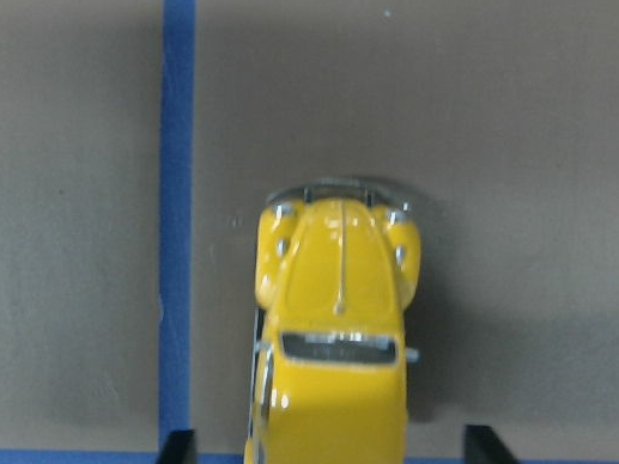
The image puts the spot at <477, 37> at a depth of 7.2in.
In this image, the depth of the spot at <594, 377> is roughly 7.4in.
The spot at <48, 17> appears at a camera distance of 6.9in.
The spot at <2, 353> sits 6.9in from the camera.
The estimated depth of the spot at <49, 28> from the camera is 6.9in.
